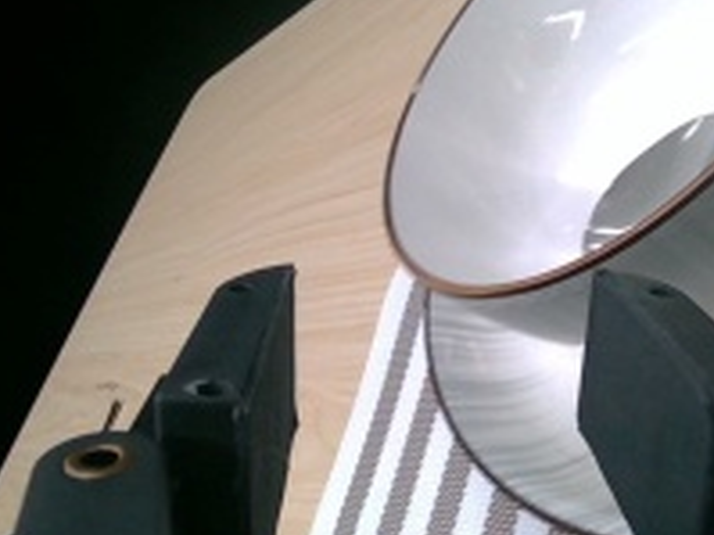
what is distance of the bowl at (683, 70) to the camera
A. 189 millimetres
B. 360 millimetres
Answer:
A
what is distance of the surface at (389, 5) to the camera
A. 488 millimetres
B. 224 millimetres
Answer:
A
what is distance of the surface at (636, 285) to the camera
A. 186 millimetres
B. 90 millimetres
Answer:
B
what is distance of the surface at (446, 335) to the camera
A. 48 millimetres
B. 468 millimetres
C. 219 millimetres
D. 103 millimetres
Answer:
C
